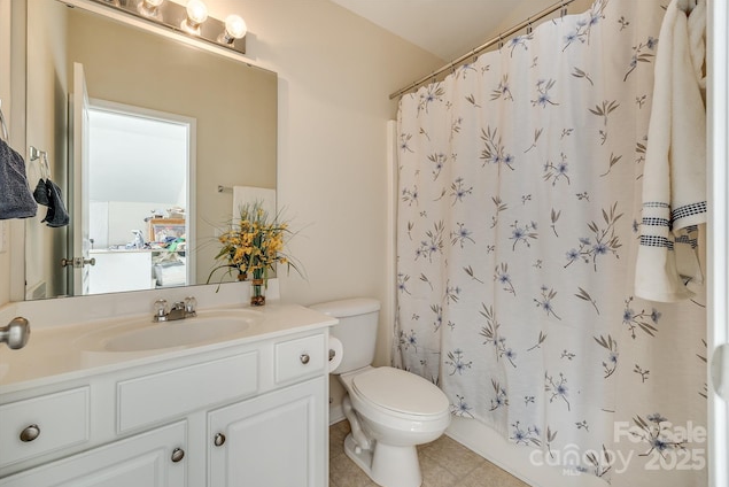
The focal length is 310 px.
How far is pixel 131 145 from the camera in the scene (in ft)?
4.07

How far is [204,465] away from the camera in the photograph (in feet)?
3.14

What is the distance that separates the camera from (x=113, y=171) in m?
1.20

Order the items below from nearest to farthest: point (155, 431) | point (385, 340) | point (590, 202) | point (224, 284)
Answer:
1. point (155, 431)
2. point (590, 202)
3. point (224, 284)
4. point (385, 340)

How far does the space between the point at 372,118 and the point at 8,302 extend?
186 centimetres

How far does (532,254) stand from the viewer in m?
1.35

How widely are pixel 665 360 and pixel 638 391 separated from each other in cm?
14

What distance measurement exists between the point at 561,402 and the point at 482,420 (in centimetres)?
43

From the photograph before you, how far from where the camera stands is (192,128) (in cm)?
138

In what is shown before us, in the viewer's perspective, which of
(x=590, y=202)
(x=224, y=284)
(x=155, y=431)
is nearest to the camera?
(x=155, y=431)

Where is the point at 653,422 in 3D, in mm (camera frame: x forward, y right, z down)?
(1011, 944, 583)

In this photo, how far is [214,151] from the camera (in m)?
1.44

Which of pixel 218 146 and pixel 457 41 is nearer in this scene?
pixel 218 146

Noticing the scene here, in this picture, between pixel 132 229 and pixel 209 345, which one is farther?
pixel 132 229

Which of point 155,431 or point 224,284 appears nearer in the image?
point 155,431

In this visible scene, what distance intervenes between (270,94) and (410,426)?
1.68 meters

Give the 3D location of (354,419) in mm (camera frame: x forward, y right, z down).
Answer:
(1620, -54, 921)

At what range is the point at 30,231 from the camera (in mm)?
1054

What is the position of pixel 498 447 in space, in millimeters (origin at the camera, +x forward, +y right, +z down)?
(1553, 673, 1022)

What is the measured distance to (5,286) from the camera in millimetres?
980

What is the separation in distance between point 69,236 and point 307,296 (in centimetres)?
102

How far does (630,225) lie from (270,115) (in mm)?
1613

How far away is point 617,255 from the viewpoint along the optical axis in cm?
112
